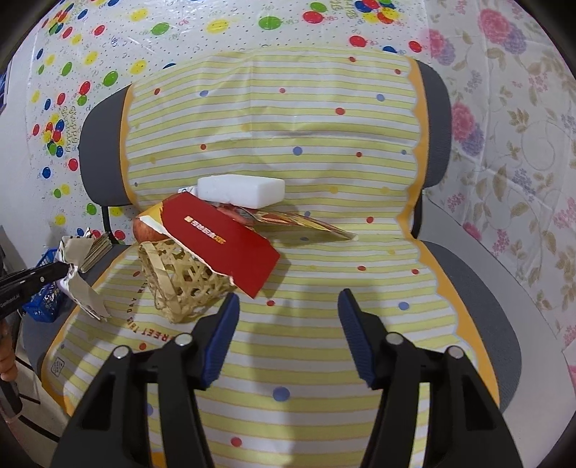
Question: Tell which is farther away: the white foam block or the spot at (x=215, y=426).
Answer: The white foam block sits farther back.

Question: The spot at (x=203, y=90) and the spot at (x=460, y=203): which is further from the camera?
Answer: That would be the spot at (x=460, y=203).

